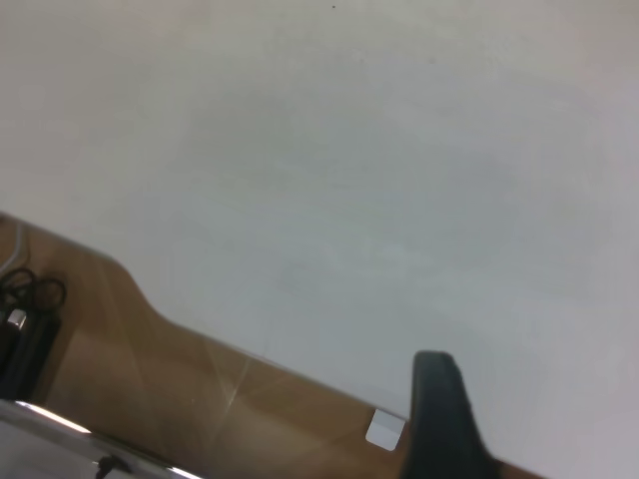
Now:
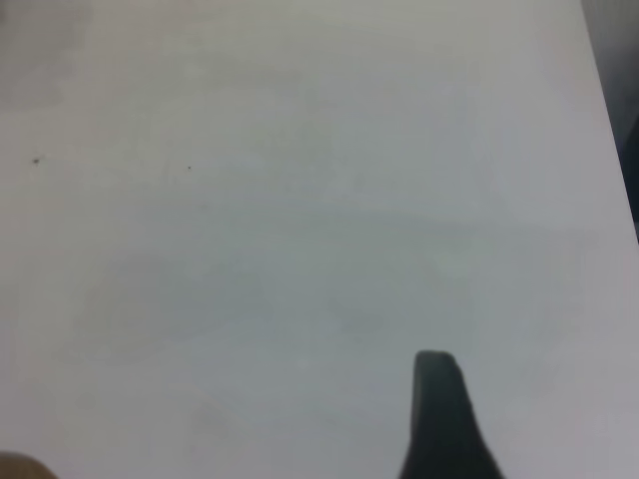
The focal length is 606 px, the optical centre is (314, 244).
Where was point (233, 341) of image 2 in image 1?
[337, 216]
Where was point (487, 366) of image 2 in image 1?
[595, 320]
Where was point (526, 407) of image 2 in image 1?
[621, 373]
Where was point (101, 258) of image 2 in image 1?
[225, 89]
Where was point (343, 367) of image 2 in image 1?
[443, 276]
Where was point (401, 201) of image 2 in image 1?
[561, 114]
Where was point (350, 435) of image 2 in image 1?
[431, 344]
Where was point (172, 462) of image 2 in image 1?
[252, 315]
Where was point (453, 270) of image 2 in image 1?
[593, 209]
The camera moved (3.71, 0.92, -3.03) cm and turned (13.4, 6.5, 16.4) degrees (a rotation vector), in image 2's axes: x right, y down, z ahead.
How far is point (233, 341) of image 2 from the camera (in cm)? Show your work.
In image 1: (337, 216)
Lens distortion: small
Without the rotation = (337, 216) rotated by (-13.4, -6.5, -16.4) degrees = (280, 362)
Shift in x = 280 - 233 = 47 px
Pixels from centre = 280 - 314 = -34 px
Depth = (focal length · move right - pixels from centre · move ahead) / shift = (606 · 3.71 - (-34) · (-3.03)) / 47 = (2248.26 - 103.02) / 47 = 2145.24 / 47 = 45.6 cm
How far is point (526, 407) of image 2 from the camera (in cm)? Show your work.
In image 1: (621, 373)
Lens distortion: small
Without the rotation = (621, 373) rotated by (-13.4, -6.5, -16.4) degrees = (599, 432)
Shift in x = 599 - 526 = 73 px
Pixels from centre = 599 - 314 = 285 px
Depth = (focal length · move right - pixels from centre · move ahead) / shift = (606 · 3.71 - 285 · (-3.03)) / 73 = (2248.26 - (-863.55)) / 73 = 3111.81 / 73 = 42.6 cm
